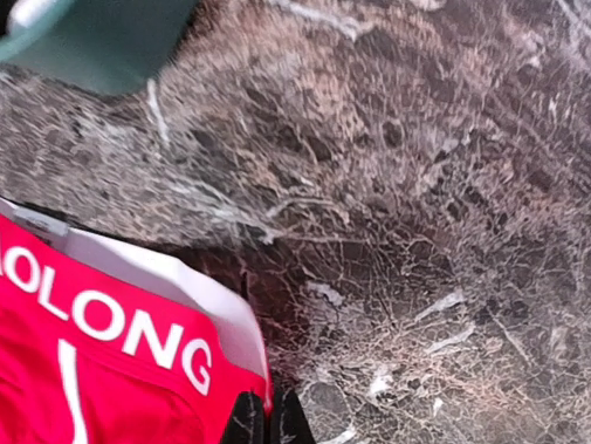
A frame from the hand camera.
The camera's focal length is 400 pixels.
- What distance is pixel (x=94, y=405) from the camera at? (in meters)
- About 0.151 meters.
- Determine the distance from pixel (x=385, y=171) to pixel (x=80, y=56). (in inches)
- That's roughly 4.5 inches.
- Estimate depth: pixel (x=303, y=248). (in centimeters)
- Around 15.5 centimeters.
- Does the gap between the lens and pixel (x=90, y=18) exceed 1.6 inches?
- yes
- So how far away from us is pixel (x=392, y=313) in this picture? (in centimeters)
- 15.6 centimeters, roughly.
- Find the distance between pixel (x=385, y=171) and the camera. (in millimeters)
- 153 millimeters.
